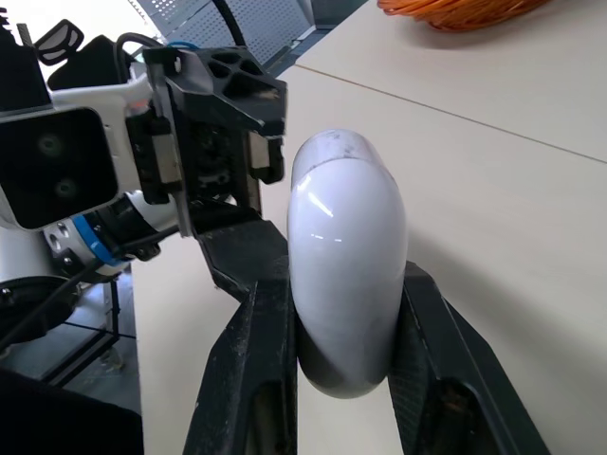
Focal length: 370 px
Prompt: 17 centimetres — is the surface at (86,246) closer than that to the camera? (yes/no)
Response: no

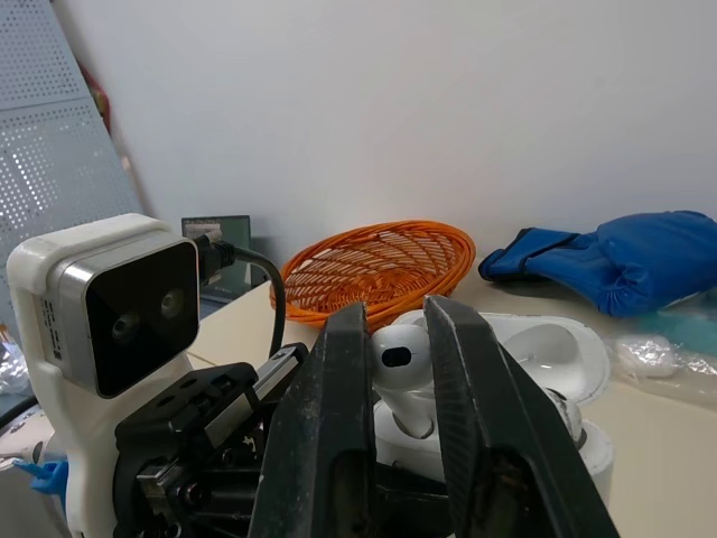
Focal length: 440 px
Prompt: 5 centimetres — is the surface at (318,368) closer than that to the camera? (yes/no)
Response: no

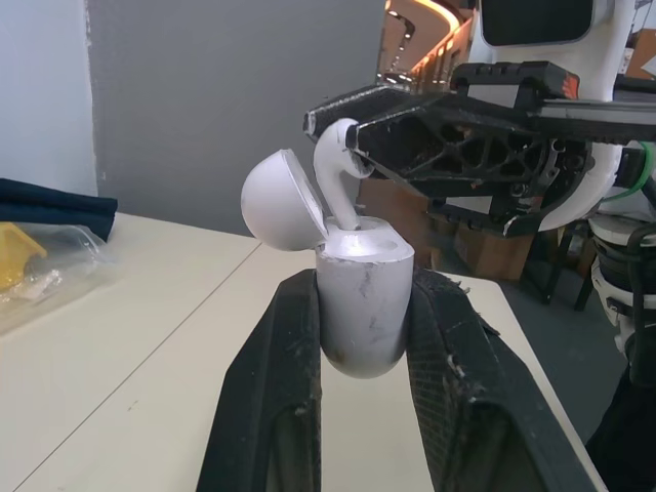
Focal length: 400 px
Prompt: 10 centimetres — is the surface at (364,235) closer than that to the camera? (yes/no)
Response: yes

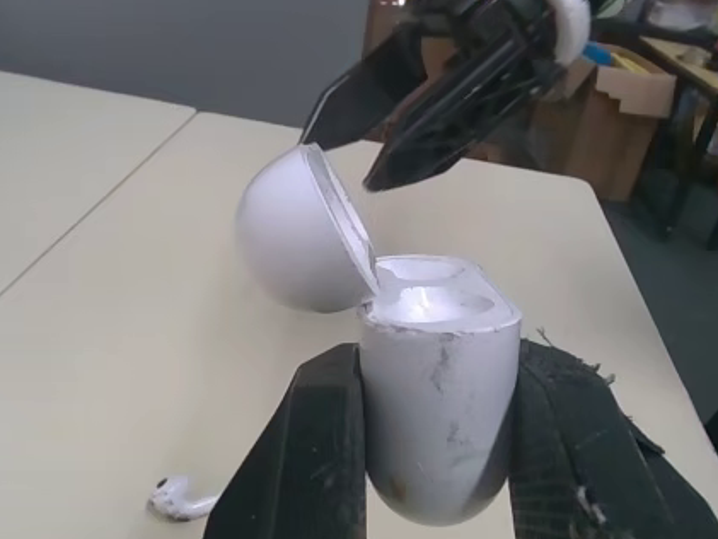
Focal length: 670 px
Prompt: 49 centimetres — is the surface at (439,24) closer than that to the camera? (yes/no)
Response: yes

